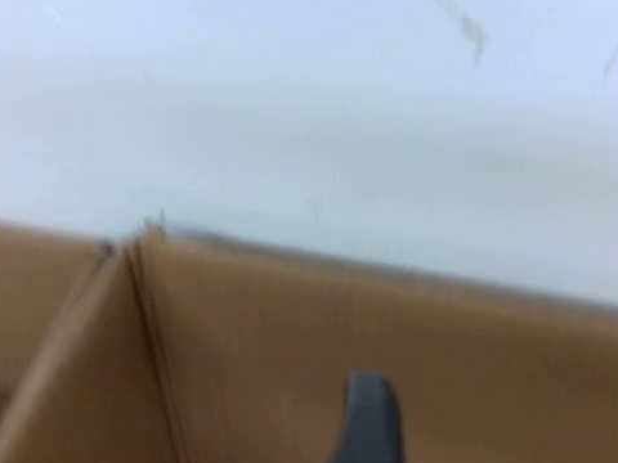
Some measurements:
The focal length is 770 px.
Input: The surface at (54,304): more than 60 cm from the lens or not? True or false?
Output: False
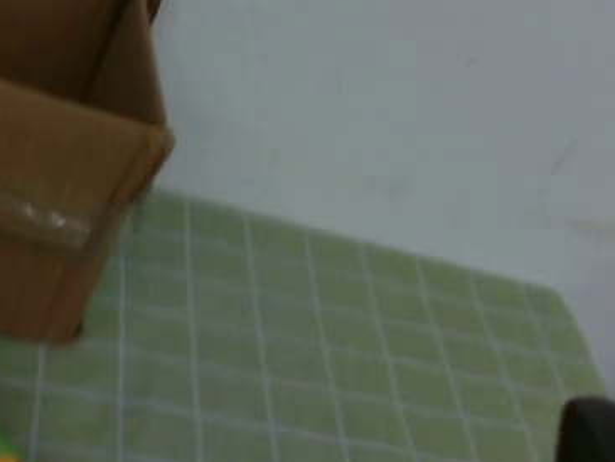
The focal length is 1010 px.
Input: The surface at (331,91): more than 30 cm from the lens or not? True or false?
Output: True
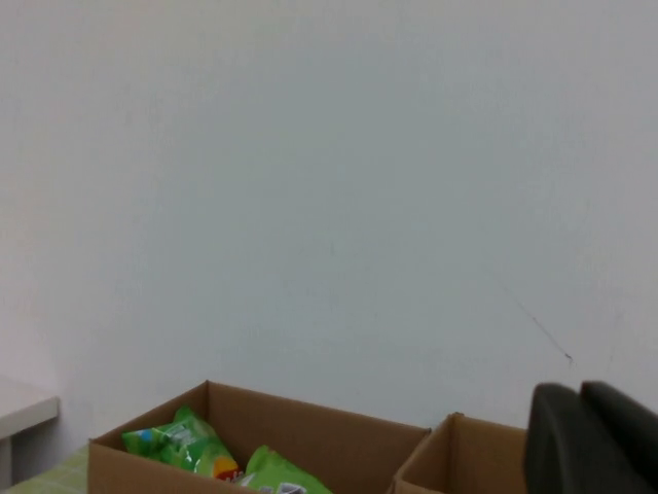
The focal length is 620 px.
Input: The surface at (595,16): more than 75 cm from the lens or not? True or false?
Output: False
